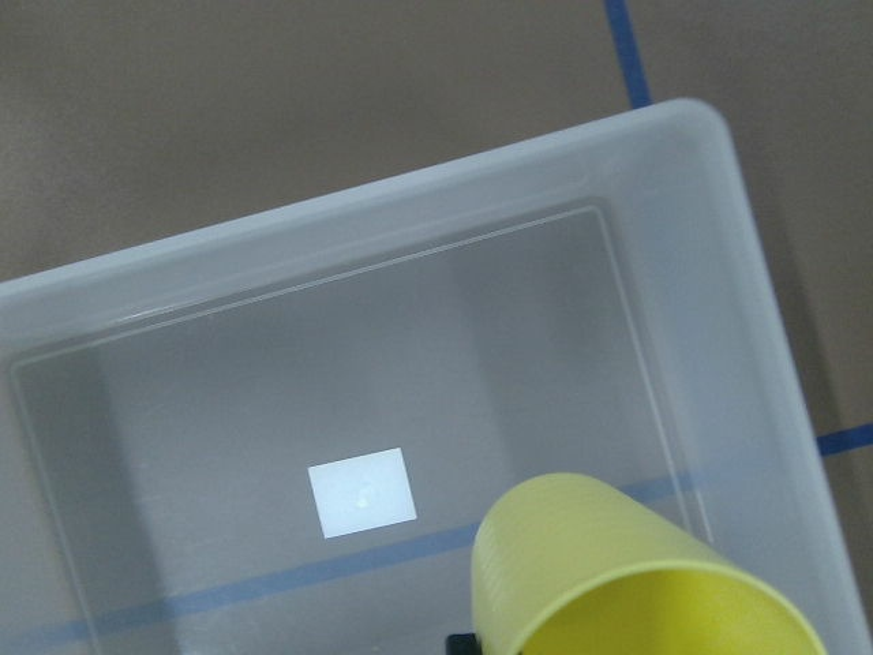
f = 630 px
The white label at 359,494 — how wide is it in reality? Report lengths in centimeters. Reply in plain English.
The estimated width of the white label at 359,494 is 4.6 cm.
